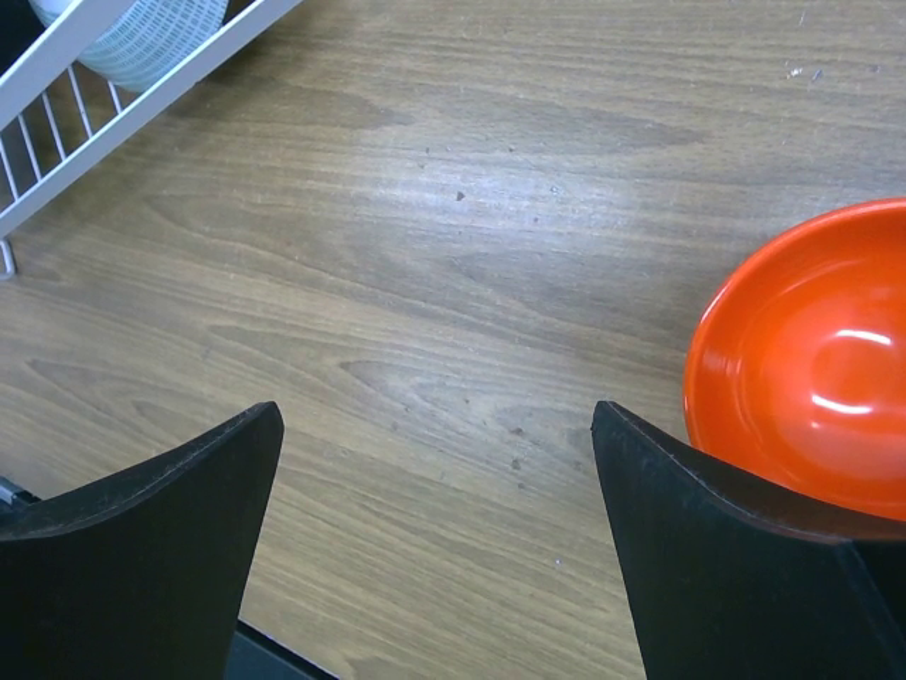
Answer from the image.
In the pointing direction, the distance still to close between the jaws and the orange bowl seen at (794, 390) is 3.0 cm.
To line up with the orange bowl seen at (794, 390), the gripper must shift right.
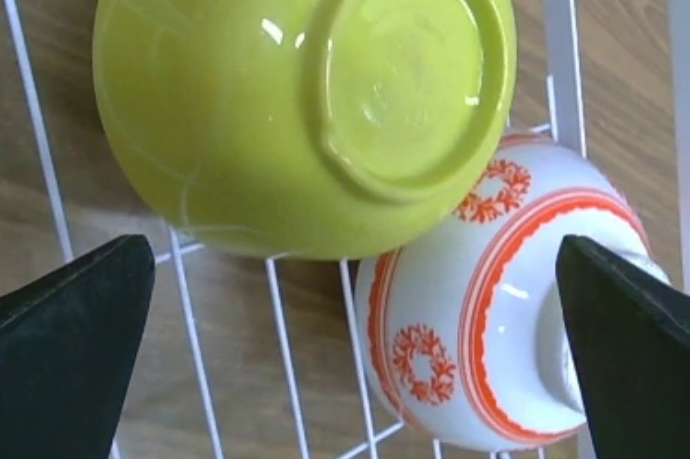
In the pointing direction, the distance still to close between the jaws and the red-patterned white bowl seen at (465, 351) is 1.1 cm.
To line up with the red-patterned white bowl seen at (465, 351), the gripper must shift right.
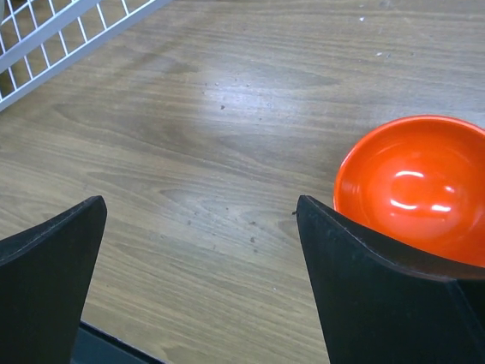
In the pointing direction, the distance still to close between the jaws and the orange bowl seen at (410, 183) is 6.5 cm.
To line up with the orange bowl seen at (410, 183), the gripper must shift right.
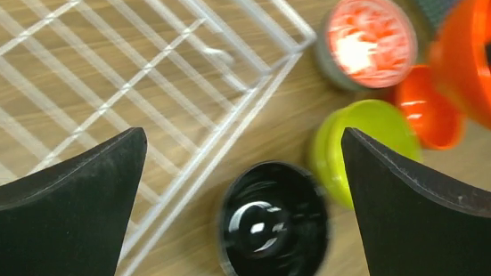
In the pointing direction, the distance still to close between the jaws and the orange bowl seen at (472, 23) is 8.7 cm.
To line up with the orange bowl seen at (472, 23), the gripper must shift right.
